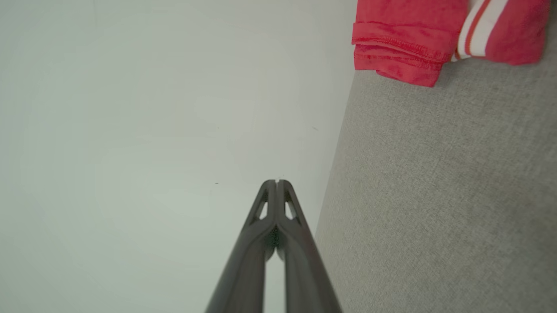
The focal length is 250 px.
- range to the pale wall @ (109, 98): 17.0 inches
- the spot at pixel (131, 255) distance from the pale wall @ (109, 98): 12.7 inches
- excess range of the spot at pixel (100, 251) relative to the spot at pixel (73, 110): 2.9 inches
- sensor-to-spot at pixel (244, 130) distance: 17.9 inches
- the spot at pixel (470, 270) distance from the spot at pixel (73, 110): 23.4 inches
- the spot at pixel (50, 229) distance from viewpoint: 20.2 inches
